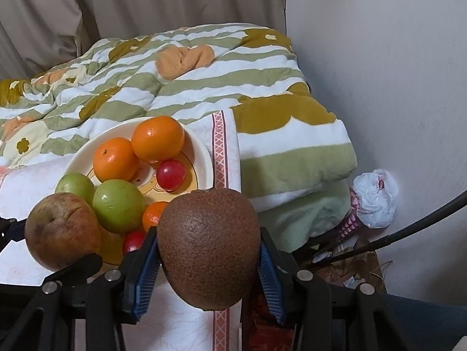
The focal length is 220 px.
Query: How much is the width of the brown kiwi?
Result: 4.7 cm
